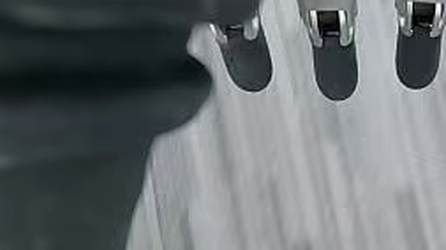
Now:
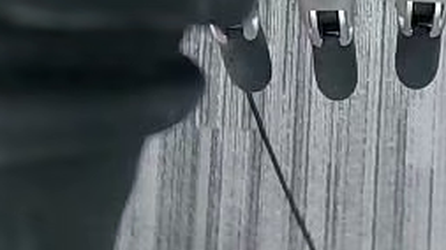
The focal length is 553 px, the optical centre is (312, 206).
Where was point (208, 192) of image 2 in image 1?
out of view
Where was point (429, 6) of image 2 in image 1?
on the gripper
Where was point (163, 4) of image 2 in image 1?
on the gripper
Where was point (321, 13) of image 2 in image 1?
on the gripper
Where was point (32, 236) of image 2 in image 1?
on the gripper
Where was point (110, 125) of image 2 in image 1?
on the gripper
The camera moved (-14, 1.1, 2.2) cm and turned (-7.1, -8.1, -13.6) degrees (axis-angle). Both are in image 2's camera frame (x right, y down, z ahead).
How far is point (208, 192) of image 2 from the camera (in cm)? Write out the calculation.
Match in image 1: out of view, so can't triangulate
Estimated depth: about 63.3 cm
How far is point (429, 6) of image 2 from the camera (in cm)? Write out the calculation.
Match in image 1: it moves with the camera, so can't triangulate
Estimated depth: about 16.1 cm
